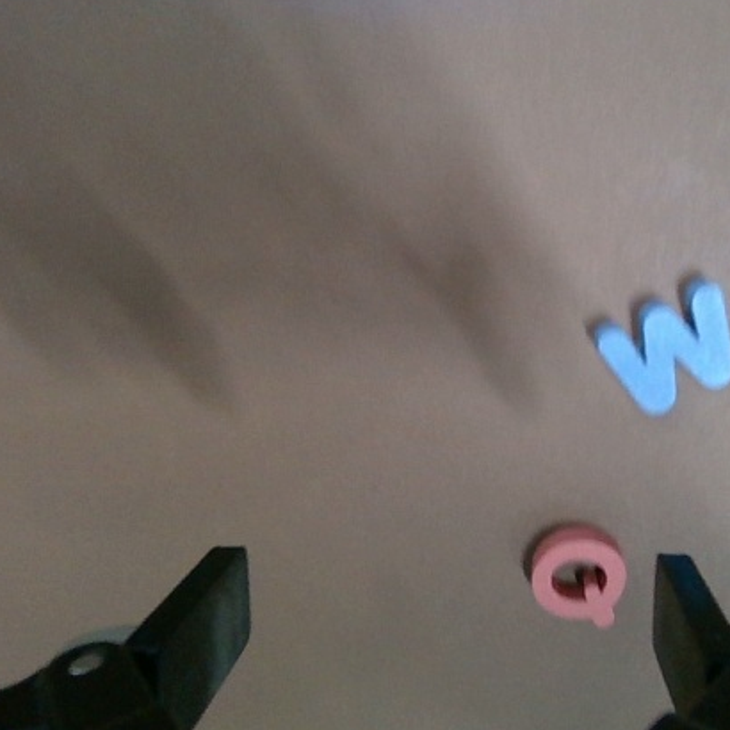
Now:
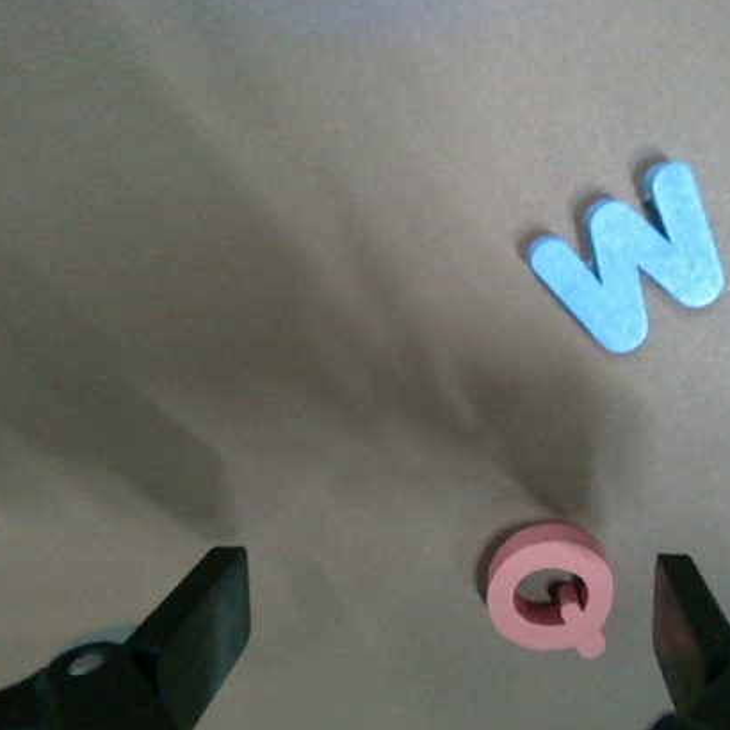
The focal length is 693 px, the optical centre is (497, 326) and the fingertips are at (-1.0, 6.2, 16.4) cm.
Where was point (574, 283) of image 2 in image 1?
[626, 363]
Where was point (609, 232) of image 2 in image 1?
[656, 329]
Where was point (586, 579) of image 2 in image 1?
[606, 569]
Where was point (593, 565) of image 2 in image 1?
[612, 559]
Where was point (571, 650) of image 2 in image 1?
[589, 620]
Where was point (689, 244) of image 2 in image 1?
[713, 342]
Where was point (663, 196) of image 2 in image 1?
[698, 308]
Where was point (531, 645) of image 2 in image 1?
[559, 614]
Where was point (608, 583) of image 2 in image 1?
[621, 573]
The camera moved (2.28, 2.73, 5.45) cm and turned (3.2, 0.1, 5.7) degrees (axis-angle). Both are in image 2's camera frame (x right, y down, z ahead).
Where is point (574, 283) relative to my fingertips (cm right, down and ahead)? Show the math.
Match in image 1: (626, 363)
Lens distortion: small
Without the rotation = (626, 363) rotated by (-3.2, -0.1, -5.7) degrees = (630, 389)
Disparity in y = 389 - 283 = 106 px
Pixels from centre = 389 - 326 = 63 px
Depth = (focal length * move down - pixels from centre * move ahead) / disparity = (693 * 2.73 - 63 * 5.45) / 106 = (1891.89 - 343.35) / 106 = 1548.54 / 106 = 14.6 cm
Right of the camera = (x - centre x) * depth / focal length = (574 - 497) * 14.6 / 693 = 1.6 cm
Down from the camera = (y - centre y) * depth / focal length = (283 - 326) * 14.6 / 693 = -0.9 cm
Offset = (right, down, depth) - fingertips = (1.6, -0.9, 14.6) - (-1.0, 6.2, 16.4) = (2.6, -7.1, -1.8) cm
Between the fingers? no
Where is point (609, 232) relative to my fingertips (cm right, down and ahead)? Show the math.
Match in image 1: (656, 329)
Lens distortion: small
Without the rotation = (656, 329) rotated by (-3.2, -0.1, -5.7) degrees = (656, 352)
Disparity in y = 352 - 232 = 120 px
Pixels from centre = 352 - 326 = 26 px
Depth = (focal length * move down - pixels from centre * move ahead) / disparity = (693 * 2.73 - 26 * 5.45) / 120 = (1891.89 - 141.7) / 120 = 1750.19 / 120 = 14.6 cm
Right of the camera = (x - centre x) * depth / focal length = (609 - 497) * 14.6 / 693 = 2.4 cm
Down from the camera = (y - centre y) * depth / focal length = (232 - 326) * 14.6 / 693 = -2.0 cm
Offset = (right, down, depth) - fingertips = (2.4, -2.0, 14.6) - (-1.0, 6.2, 16.4) = (3.4, -8.2, -1.8) cm
Between the fingers? no
